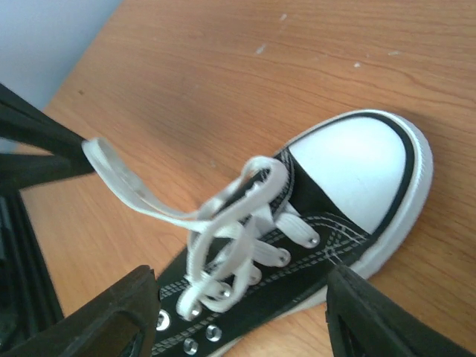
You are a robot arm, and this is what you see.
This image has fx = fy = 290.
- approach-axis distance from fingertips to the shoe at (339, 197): 5 cm
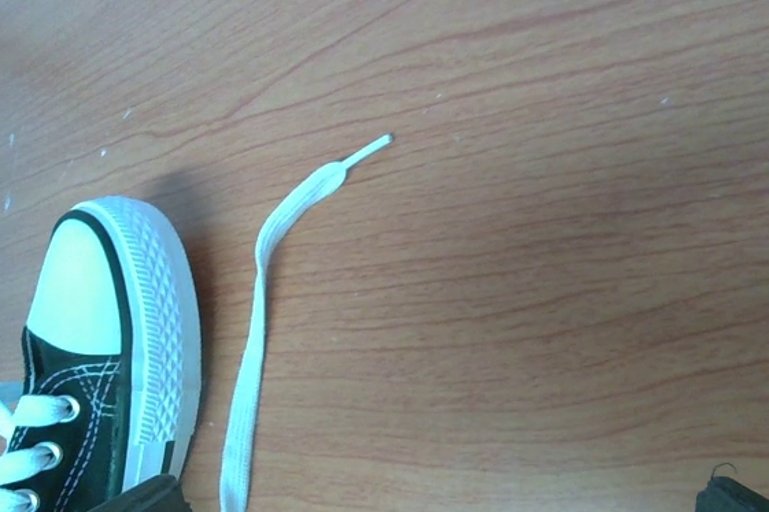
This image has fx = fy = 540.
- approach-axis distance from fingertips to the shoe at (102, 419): 8 cm
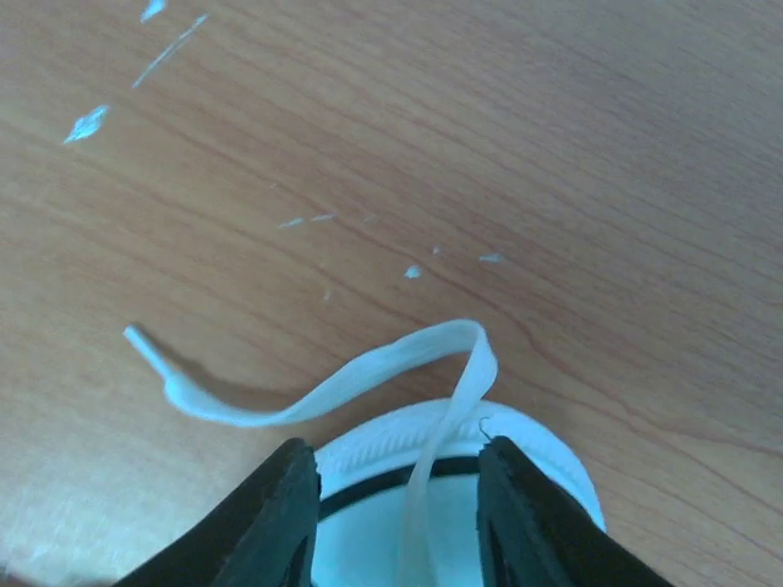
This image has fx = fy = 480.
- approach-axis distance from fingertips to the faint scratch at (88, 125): 7 cm
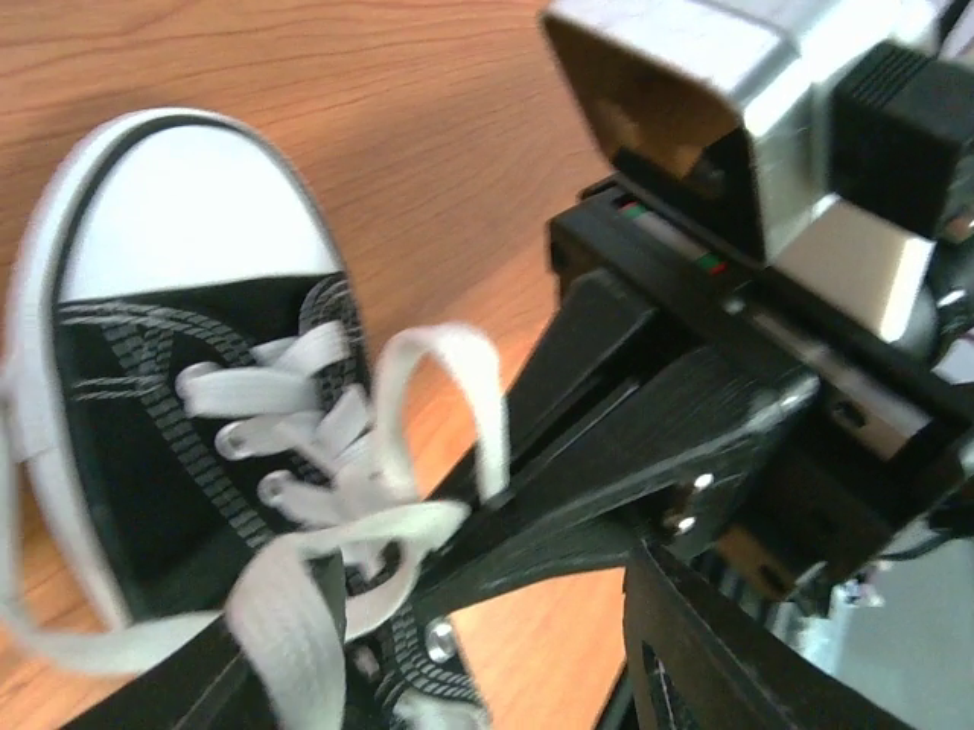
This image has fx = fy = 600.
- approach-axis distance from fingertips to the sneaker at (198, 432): 5 cm
